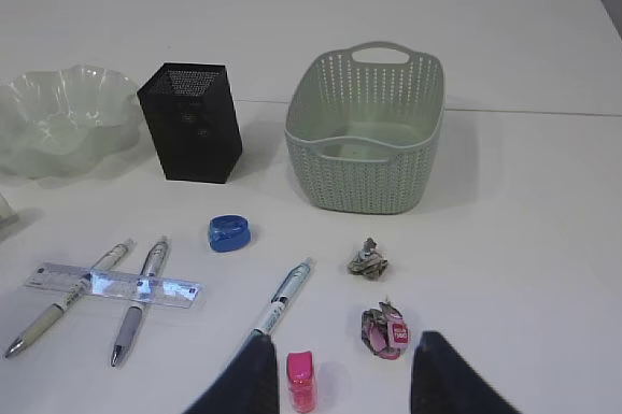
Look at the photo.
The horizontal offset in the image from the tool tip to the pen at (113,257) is 21.3 cm to the left.
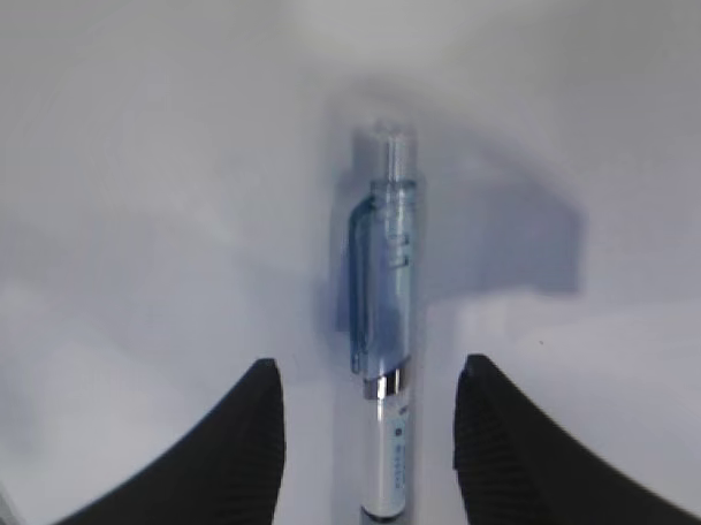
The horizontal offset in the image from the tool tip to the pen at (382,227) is 0.5 cm to the right.
